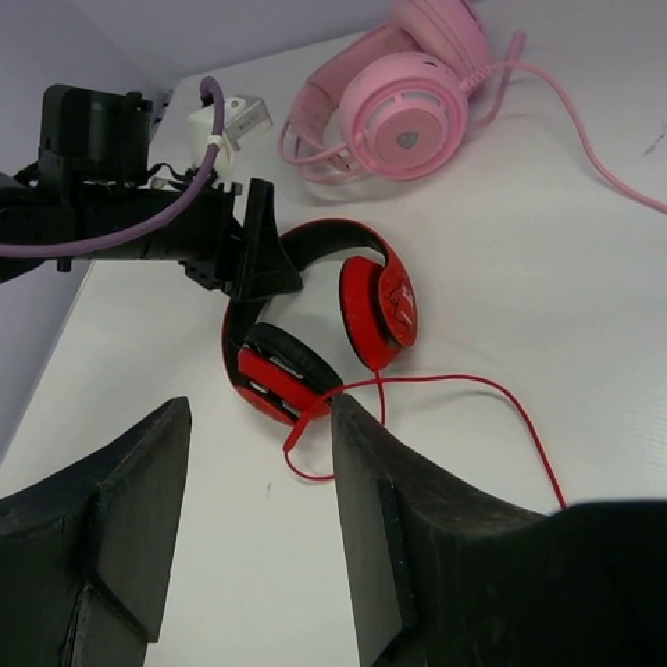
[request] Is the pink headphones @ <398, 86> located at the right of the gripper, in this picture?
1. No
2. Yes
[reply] 2.
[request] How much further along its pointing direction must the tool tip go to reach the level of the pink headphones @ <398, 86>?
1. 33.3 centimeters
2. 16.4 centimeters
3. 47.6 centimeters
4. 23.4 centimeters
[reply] 1.
